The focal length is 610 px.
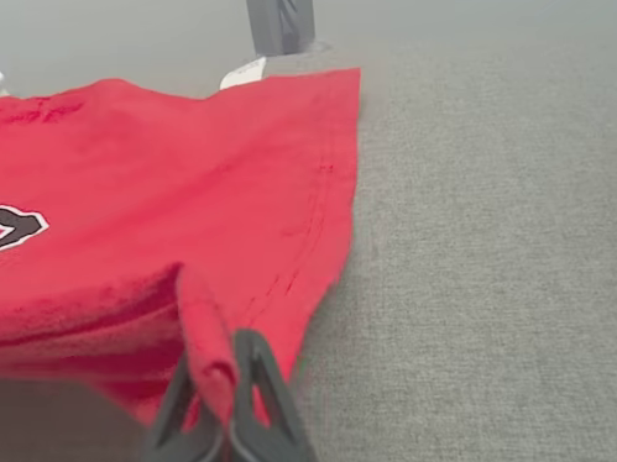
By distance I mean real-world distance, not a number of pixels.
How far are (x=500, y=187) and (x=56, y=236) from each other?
19.1 cm

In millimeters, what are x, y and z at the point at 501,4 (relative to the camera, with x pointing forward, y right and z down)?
(694, 196, -233)

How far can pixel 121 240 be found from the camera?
0.764 ft

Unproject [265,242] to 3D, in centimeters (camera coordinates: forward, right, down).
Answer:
(23.5, -1.7, 0.5)

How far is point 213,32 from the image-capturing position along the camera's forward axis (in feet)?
2.332

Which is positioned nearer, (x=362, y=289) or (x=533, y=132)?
(x=362, y=289)

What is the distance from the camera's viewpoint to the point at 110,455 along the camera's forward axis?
19.1 cm

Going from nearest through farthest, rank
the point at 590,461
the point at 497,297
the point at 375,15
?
the point at 590,461, the point at 497,297, the point at 375,15

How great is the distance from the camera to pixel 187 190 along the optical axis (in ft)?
0.895

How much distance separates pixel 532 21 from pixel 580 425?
0.598m

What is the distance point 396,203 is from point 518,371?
0.097 metres

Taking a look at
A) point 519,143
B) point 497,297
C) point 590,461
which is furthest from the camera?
point 519,143

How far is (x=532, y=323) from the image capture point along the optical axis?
0.224 m

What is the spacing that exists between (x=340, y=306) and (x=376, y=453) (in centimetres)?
6.1

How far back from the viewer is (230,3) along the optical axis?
69.3 centimetres

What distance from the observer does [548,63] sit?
0.379 m

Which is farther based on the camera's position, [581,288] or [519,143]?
[519,143]

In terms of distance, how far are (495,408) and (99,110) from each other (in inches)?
10.45

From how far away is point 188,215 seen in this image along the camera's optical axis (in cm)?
25.2

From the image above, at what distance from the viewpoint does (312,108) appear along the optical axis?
33.4 centimetres

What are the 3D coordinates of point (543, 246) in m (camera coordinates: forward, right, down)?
(0.253, 0.090, 0.007)

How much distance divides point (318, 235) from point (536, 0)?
0.552 meters

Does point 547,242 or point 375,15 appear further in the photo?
point 375,15
